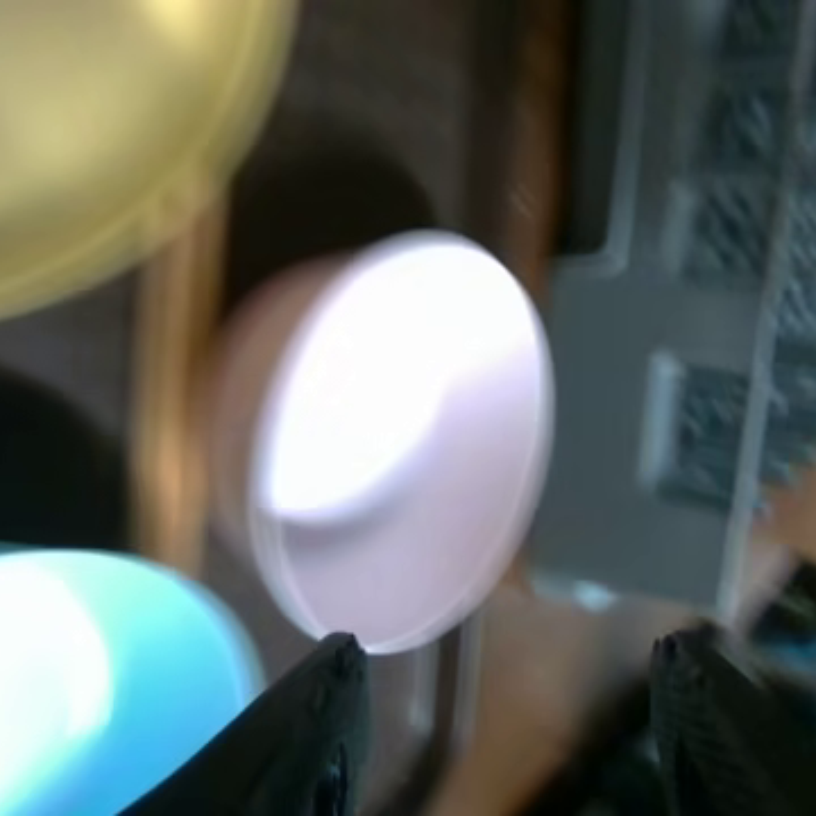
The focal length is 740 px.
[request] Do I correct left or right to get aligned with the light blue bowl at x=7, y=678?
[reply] left
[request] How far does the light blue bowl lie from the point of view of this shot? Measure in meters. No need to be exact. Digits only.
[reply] 0.17
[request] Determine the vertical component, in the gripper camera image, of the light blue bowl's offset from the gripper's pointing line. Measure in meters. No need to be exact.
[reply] down 0.06
